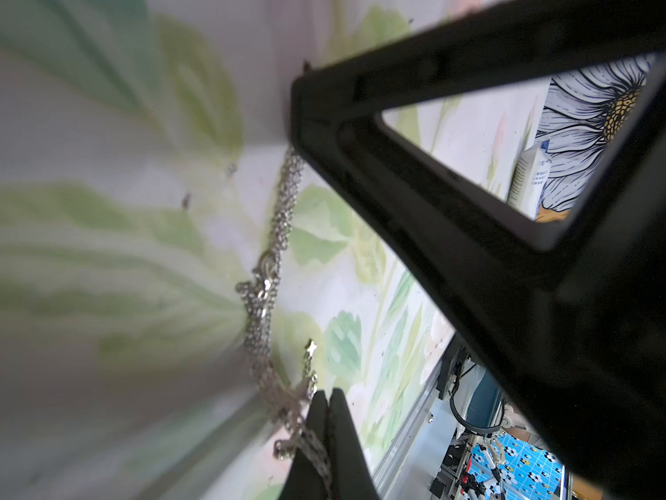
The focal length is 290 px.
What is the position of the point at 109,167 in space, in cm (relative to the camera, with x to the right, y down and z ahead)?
(-3.4, -1.2, 4.4)

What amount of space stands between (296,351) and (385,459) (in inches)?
8.05

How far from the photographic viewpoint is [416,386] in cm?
26.0

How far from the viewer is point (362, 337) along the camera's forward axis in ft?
0.45

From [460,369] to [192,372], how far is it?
37.6cm

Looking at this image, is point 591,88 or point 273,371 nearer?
point 273,371

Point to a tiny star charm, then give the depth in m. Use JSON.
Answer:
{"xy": [310, 347], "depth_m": 0.103}

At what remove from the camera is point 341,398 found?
0.09 metres

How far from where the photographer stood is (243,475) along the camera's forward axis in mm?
93

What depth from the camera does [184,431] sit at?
0.228 feet

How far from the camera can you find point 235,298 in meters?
0.07

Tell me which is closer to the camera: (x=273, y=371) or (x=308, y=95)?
(x=308, y=95)

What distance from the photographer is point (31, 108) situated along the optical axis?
3.6cm

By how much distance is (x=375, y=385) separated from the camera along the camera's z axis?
17.1 cm

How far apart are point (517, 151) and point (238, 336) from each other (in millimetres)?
418

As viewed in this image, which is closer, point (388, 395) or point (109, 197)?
point (109, 197)

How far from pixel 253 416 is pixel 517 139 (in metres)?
0.39

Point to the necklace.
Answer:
[269, 279]

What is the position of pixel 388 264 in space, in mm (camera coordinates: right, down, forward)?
(26, 6, 137)
